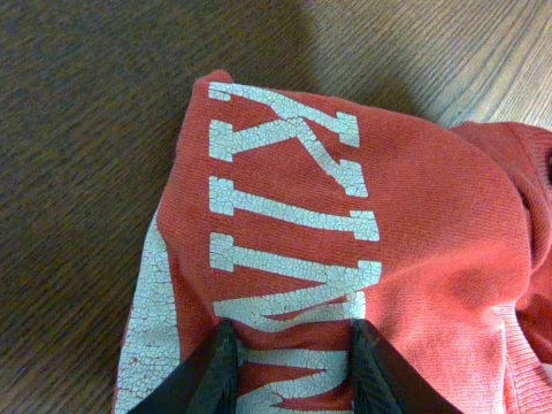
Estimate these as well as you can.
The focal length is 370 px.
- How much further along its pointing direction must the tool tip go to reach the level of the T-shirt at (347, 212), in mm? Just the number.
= 13
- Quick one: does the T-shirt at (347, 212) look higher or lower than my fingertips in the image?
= higher
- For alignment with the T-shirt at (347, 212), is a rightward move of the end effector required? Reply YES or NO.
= YES
